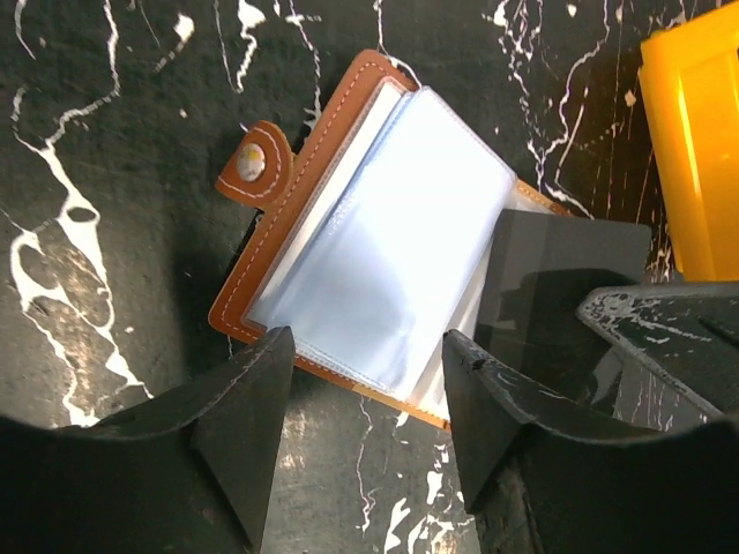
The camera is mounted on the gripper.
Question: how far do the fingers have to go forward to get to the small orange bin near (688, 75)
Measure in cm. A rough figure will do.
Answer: around 9 cm

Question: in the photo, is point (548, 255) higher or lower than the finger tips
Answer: higher

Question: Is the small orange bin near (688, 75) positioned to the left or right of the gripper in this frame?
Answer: right

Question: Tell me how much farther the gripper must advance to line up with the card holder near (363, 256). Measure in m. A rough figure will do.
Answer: around 0.02 m

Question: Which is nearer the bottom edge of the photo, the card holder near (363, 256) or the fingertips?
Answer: the fingertips

